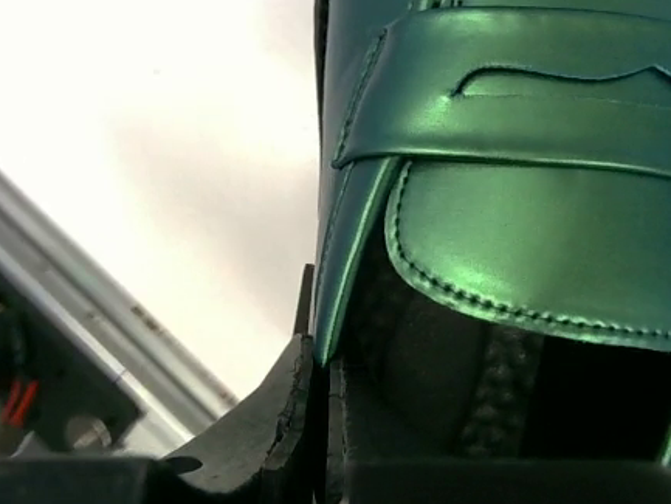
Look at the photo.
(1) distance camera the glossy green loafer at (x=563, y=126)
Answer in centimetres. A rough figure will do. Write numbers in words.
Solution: ten centimetres
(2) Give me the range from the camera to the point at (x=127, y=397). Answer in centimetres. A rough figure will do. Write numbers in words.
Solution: thirty-four centimetres
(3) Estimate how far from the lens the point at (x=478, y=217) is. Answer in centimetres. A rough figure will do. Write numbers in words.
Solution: ten centimetres
